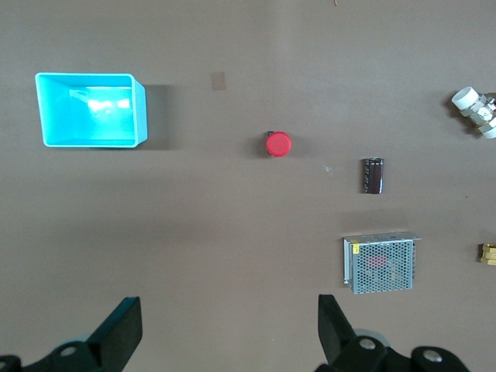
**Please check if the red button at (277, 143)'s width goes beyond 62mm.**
No.

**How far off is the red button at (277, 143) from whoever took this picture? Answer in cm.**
Approximately 45.4cm.

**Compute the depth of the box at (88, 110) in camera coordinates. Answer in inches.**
Approximately 20.1in.

